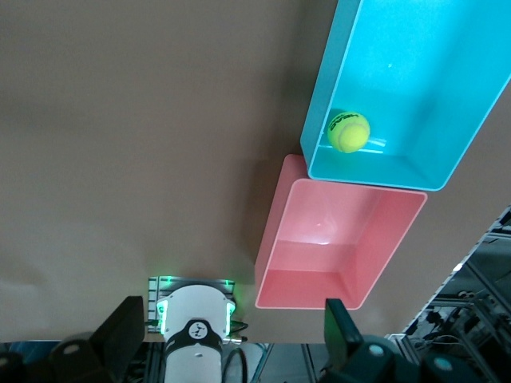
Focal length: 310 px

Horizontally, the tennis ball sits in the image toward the right.
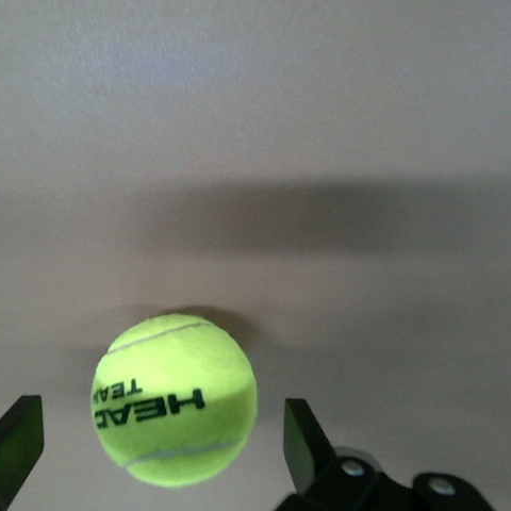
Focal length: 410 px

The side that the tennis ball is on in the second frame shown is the left.
